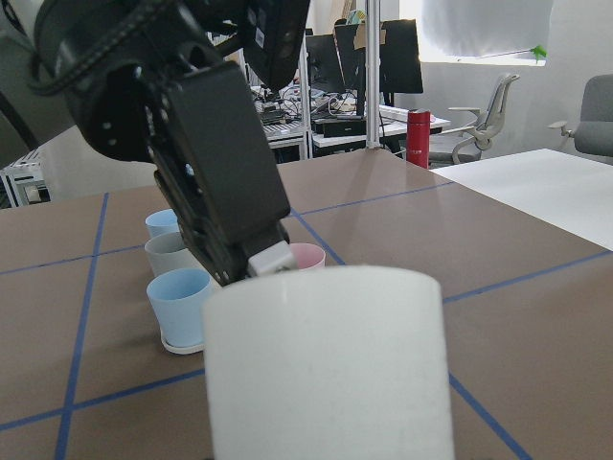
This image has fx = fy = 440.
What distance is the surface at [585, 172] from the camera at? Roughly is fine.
1350 mm

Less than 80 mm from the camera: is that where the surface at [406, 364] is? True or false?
False

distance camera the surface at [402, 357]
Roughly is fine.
153 mm

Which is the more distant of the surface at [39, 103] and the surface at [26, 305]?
The surface at [26, 305]

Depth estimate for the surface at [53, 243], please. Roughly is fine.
895 mm

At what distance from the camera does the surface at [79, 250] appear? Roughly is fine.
852 mm

